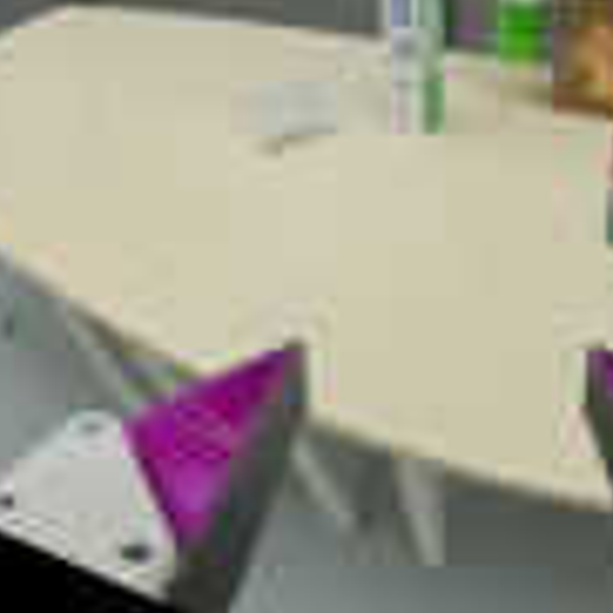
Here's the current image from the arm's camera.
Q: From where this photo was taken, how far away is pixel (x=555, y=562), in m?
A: The depth is 1.014 m.
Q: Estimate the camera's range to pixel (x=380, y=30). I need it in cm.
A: Close to 92.7 cm.
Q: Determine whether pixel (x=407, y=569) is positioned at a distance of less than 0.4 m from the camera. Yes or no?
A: no
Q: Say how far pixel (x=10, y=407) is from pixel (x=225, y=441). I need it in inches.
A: I'd say 63.5 in.
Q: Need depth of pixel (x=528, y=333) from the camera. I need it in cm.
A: 47.8 cm from the camera.
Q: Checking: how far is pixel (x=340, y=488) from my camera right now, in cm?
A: About 97.0 cm from the camera.
